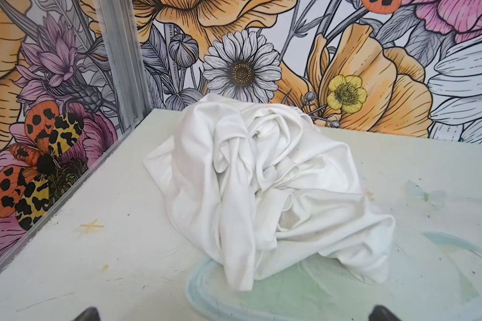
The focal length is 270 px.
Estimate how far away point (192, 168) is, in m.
0.242
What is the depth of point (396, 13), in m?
0.353
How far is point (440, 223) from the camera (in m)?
0.284
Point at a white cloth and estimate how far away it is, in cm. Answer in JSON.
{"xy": [258, 181], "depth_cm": 22.4}
